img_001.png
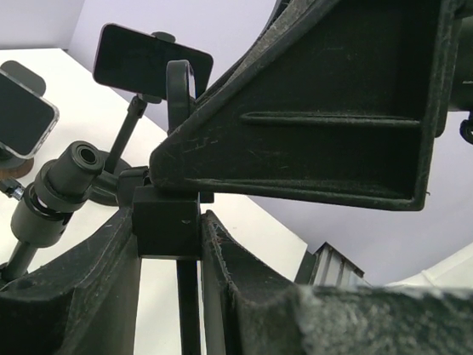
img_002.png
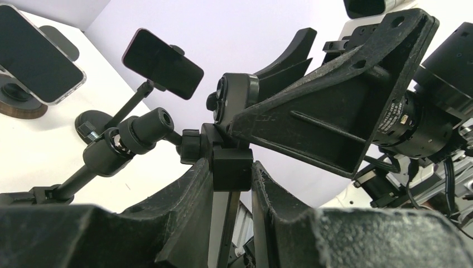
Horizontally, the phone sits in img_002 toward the left.
